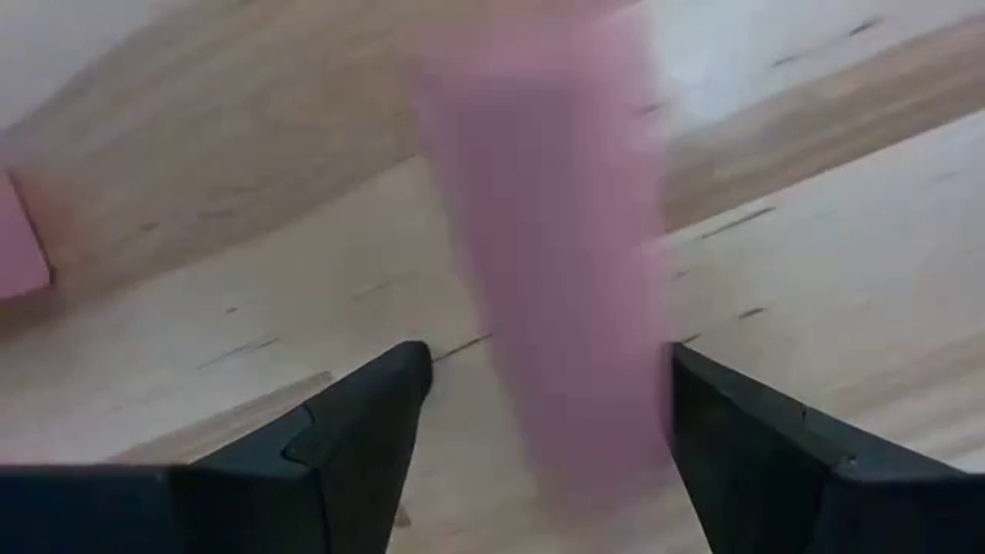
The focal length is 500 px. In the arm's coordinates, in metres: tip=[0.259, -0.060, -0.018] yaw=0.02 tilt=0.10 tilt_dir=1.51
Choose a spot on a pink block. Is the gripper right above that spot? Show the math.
Pink block: pixel (25, 276)
Spot straight below the gripper: (541, 368)
Offset right in the picture ≈ -0.104 m
Offset up in the picture ≈ 0.023 m
Picture right, in the arm's axes = (cos(yaw), sin(yaw)) = (cos(0.02), sin(0.02)) = (1.000, 0.020)
Picture up, in the arm's axes = (-sin(yaw), cos(yaw)) = (-0.020, 1.000)
Move = offset right × picture right + offset up × picture up = -0.104 × (1.000, 0.020) + 0.023 × (-0.020, 1.000) = (-0.104, 0.021) m
Target = tip + move = (0.259, -0.060) + (-0.104, 0.021) = (0.155, -0.039) m
Length of the move = √((-0.104)² + 0.021²) = 0.106 m
Lined up (within 0.02 m)? 0.106 ≥ 0.02, so no
